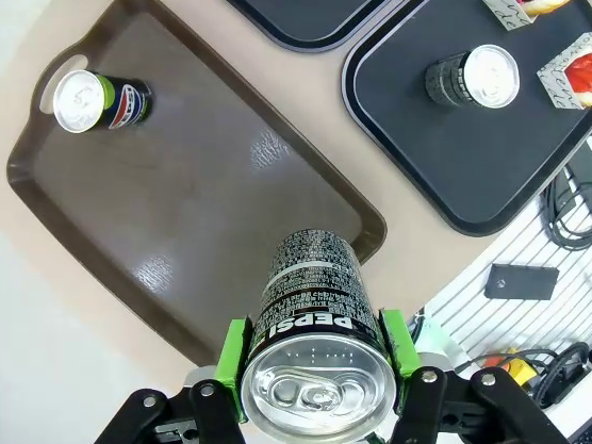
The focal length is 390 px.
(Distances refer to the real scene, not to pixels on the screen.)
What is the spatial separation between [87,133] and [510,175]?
19.24 inches

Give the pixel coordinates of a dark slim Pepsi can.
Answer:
[318, 325]

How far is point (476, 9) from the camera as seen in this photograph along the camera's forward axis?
0.344 m

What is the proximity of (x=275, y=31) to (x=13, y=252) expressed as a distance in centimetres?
44.8

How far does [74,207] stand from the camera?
16.24 inches

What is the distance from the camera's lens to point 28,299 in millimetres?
457

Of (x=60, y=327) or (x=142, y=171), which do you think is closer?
(x=142, y=171)

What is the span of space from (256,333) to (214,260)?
316 mm

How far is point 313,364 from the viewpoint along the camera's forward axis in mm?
105

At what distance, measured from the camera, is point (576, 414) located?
634 millimetres

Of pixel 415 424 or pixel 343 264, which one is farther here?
pixel 343 264

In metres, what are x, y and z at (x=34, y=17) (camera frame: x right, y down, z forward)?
(-0.321, -0.248, 0.345)

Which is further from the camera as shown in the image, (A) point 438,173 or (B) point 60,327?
(B) point 60,327

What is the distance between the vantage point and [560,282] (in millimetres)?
604

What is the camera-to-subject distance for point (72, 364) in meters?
0.489

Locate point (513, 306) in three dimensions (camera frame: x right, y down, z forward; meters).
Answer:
(0.395, 0.154, 0.613)

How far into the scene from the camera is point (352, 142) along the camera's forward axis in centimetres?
39.2

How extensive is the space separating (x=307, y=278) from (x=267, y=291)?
20mm
